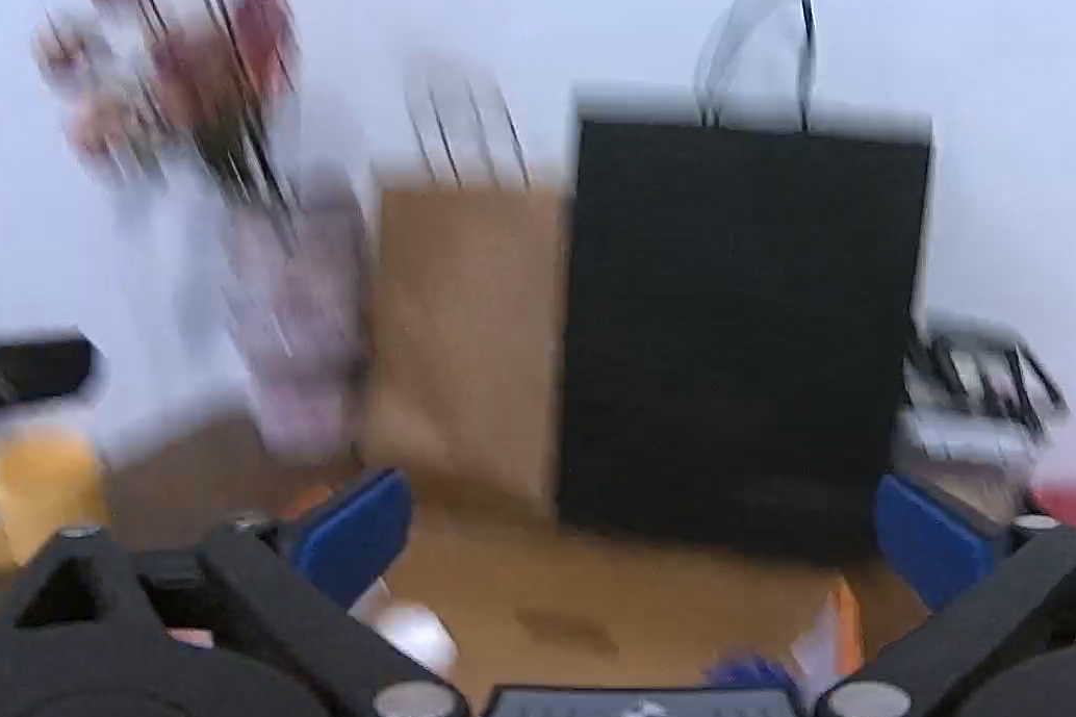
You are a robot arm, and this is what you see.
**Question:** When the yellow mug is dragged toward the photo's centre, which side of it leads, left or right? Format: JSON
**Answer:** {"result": "right"}

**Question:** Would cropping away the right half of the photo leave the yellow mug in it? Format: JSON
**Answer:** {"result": "yes"}

